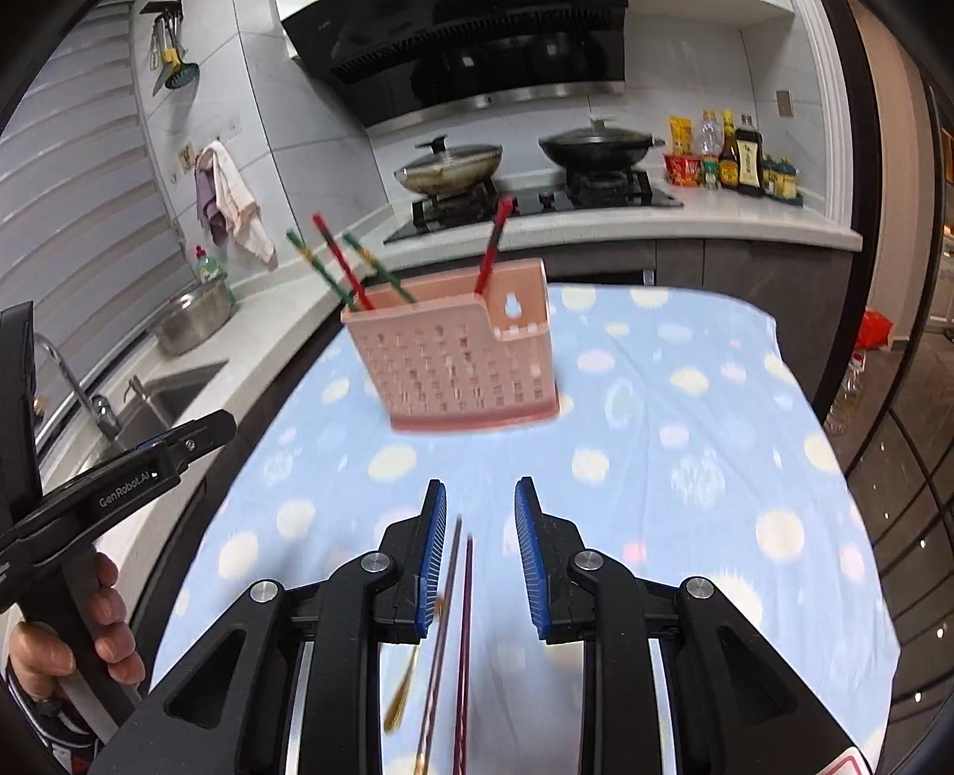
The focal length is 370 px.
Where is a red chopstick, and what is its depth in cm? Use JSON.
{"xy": [319, 222], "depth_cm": 31.4}
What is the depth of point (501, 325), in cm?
36.6
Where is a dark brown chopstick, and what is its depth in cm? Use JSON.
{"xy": [429, 716], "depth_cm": 17.7}
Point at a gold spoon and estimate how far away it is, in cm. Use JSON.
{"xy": [395, 709], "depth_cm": 18.4}
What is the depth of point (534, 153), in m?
1.05
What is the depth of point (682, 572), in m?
0.22
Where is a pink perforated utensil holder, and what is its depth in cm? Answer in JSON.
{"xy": [455, 359], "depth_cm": 32.6}
